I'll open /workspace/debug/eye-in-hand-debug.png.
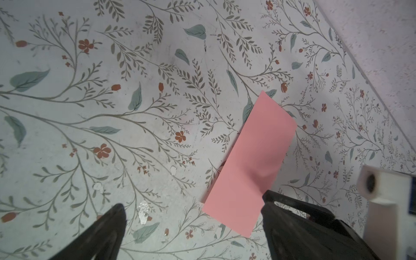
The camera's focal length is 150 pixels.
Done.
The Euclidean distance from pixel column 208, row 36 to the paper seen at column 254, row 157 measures 185 millimetres.
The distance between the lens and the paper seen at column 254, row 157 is 236 millimetres.
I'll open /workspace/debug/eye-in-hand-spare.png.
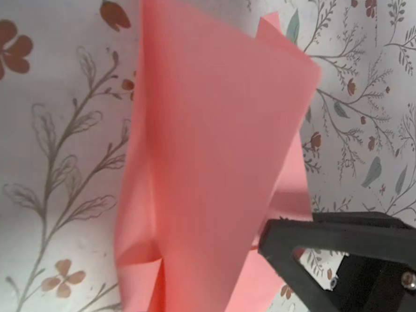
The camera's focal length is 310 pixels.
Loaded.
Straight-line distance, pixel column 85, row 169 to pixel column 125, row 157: 16 millimetres.
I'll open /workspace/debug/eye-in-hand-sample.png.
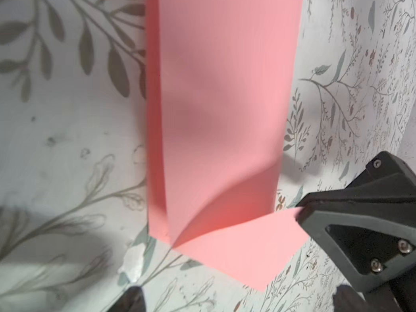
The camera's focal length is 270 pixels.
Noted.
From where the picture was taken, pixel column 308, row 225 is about 141 millimetres away.
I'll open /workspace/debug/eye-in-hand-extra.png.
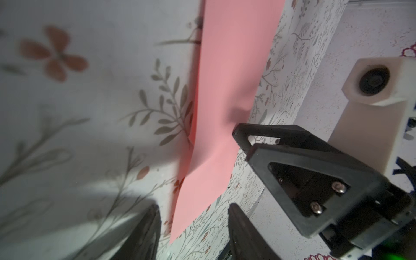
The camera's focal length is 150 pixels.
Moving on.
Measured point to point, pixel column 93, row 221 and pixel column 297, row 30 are 260 millimetres apart.
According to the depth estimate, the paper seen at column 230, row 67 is 99 millimetres from the camera.
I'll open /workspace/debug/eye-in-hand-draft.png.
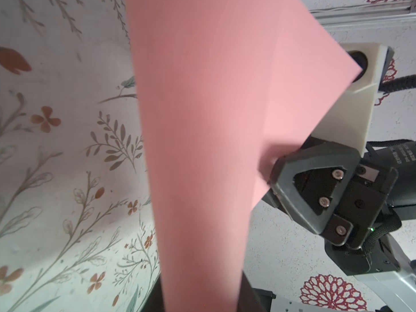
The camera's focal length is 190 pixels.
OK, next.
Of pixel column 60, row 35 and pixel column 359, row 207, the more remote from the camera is pixel column 359, row 207.
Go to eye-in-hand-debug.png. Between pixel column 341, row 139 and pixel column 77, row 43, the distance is 489 millimetres.
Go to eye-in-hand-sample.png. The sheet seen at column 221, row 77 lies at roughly 114 millimetres from the camera.
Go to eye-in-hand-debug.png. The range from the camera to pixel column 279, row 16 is 247 millimetres.
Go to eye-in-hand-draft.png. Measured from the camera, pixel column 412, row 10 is 529 millimetres away.
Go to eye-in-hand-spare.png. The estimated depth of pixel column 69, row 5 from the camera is 115 millimetres.
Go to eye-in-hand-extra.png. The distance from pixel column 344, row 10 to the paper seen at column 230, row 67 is 705 millimetres.
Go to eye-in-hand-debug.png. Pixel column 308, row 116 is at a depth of 280 millimetres.
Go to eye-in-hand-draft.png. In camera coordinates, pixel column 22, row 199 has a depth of 93 millimetres.
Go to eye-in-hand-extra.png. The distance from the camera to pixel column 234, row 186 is 230 millimetres.
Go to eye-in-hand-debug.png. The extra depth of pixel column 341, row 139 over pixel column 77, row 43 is 169 millimetres.
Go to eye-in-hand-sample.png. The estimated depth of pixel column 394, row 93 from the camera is 410 millimetres.
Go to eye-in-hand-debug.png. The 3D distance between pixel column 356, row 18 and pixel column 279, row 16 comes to 208 millimetres.
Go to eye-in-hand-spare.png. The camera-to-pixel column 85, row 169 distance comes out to 126 millimetres.
